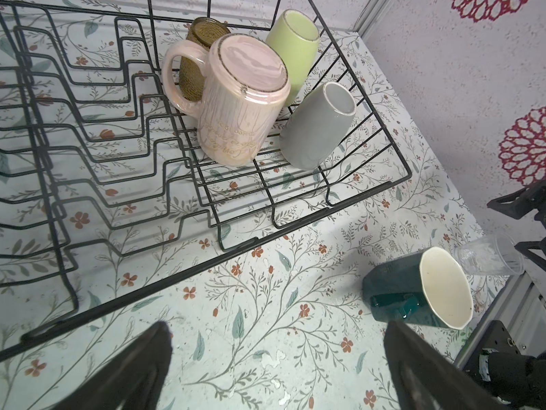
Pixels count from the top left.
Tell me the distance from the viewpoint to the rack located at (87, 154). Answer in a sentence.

The depth of the rack is 26.9 cm.

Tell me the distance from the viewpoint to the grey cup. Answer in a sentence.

The depth of the grey cup is 30.6 cm.

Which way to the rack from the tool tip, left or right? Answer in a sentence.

To reach the rack, the hand has to go left.

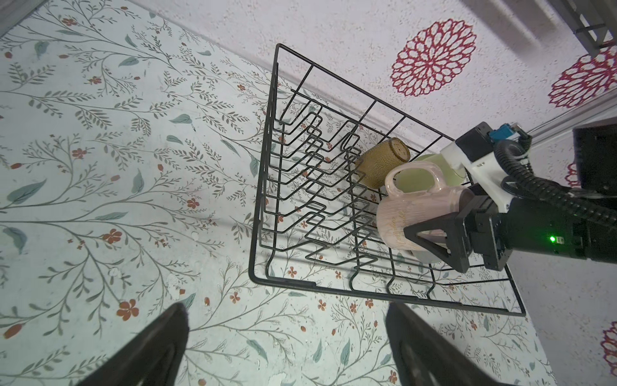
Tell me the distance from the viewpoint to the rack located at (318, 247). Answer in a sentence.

The depth of the rack located at (318, 247) is 35.6 cm.

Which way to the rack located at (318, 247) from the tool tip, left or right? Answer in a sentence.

To reach the rack located at (318, 247), the hand has to go right.

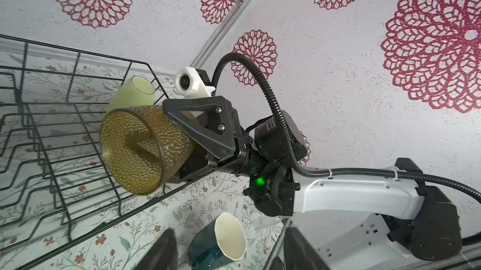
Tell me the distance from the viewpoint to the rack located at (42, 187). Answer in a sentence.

The depth of the rack located at (42, 187) is 32.8 cm.

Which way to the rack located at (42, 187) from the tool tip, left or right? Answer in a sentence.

To reach the rack located at (42, 187), the hand has to go left.

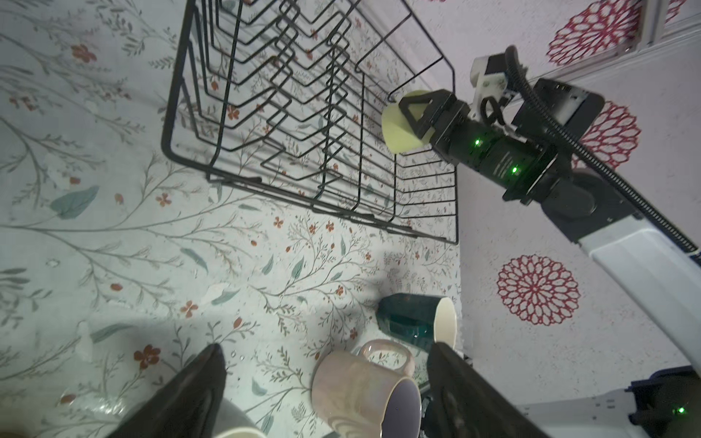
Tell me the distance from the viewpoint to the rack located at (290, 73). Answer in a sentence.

The depth of the rack is 35.2 cm.

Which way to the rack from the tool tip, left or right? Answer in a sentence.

To reach the rack, the hand has to go left.

